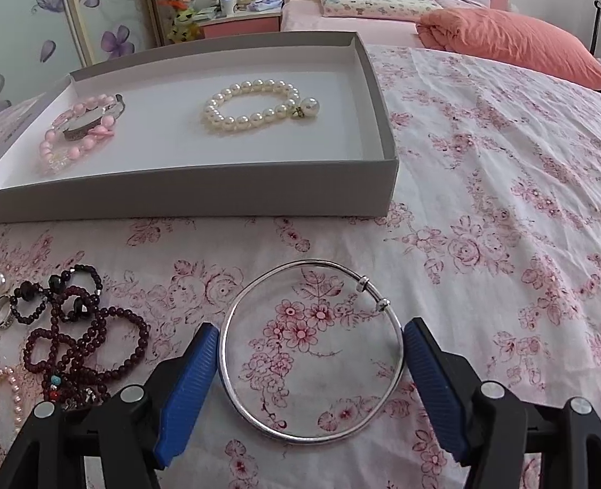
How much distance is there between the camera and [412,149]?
19.4cm

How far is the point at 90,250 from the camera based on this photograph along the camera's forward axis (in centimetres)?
15.5

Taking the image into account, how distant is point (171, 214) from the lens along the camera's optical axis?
0.160 meters

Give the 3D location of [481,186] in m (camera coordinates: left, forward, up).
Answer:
(-0.105, 0.170, 0.034)

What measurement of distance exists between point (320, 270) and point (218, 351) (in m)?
0.055

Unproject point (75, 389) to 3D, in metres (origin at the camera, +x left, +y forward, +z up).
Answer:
(0.094, 0.103, -0.060)

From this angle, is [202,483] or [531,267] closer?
[202,483]

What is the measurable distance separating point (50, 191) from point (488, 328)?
23.1cm

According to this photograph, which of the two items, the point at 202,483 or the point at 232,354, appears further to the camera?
the point at 232,354

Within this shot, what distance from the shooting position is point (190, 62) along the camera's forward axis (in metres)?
0.280

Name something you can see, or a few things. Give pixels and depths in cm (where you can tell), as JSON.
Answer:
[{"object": "grey tray", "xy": [184, 189], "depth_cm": 14.5}, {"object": "white pearl bracelet", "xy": [254, 107]}, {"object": "pink bead bracelet", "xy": [72, 136]}, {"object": "silver bangle", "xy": [314, 350]}, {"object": "nightstand", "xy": [238, 21], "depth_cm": 151.0}]

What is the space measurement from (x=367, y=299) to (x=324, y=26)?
1.507 metres

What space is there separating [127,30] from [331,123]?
1959 mm

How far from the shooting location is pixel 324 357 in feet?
0.388

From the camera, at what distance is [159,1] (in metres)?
1.483

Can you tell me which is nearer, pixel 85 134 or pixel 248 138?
pixel 248 138

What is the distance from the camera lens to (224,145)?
201mm

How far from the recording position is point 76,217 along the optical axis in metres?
0.165
